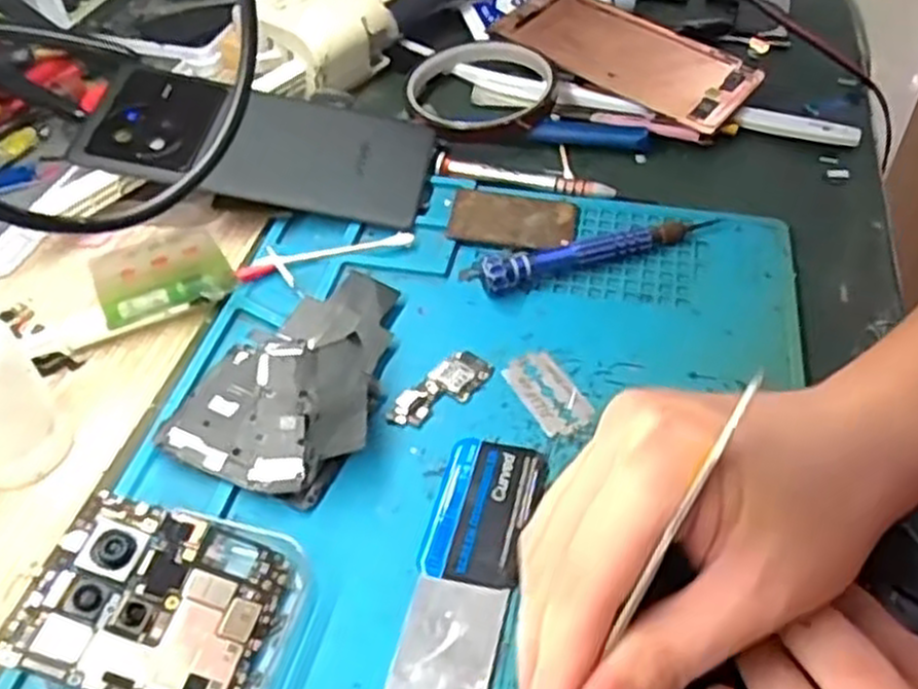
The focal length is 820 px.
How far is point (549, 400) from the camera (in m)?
0.327
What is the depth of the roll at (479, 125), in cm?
46.9
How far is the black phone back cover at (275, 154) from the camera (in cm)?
40.7
